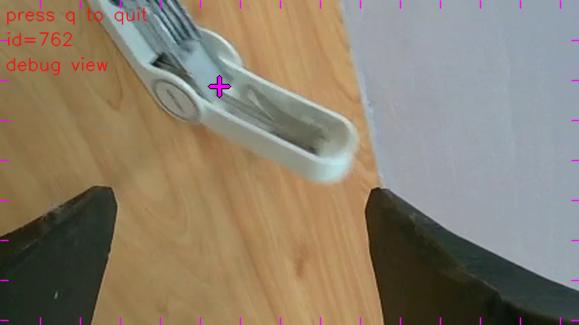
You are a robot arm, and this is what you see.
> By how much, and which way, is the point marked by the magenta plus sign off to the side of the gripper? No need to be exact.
Left 9mm
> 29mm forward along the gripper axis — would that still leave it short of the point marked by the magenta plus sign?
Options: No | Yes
Yes
